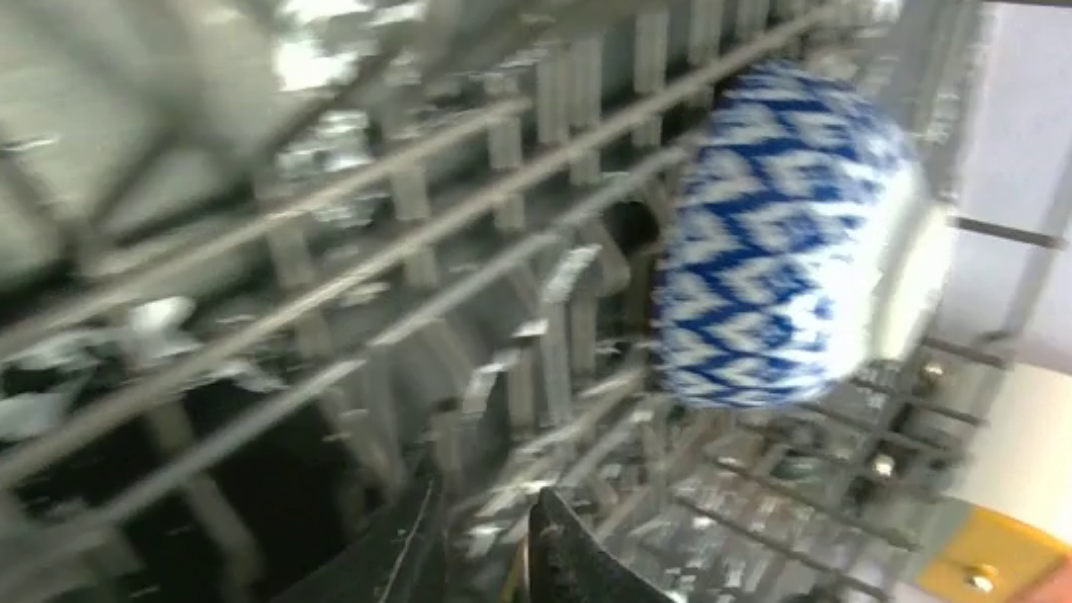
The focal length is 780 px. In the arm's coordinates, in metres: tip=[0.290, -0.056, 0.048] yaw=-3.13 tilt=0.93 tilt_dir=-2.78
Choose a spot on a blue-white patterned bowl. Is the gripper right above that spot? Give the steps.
Blue-white patterned bowl: pixel (800, 190)
Where the gripper would land: (369, 435)
Offset right in the picture ≈ 0.124 m
Offset up in the picture ≈ 0.029 m
Picture right, in the arm's axes = (cos(yaw), sin(yaw)) = (cos(-3.13), sin(-3.13)) = (-1.000, -0.012)
Picture up, in the arm's axes = (-sin(yaw), cos(yaw)) = (0.012, -1.000)
Move = offset right · picture right + offset up · picture up = 0.124 · (-1.000, -0.012) + 0.029 · (0.012, -1.000) = (-0.124, -0.030) m
New position = tip + move = (0.290, -0.056) + (-0.124, -0.030) = (0.166, -0.086) m
Length of the move = √((-0.124)² + (-0.030)²) = 0.128 m
Lined up (within 0.02 m)? 0.128 ≥ 0.02, so no
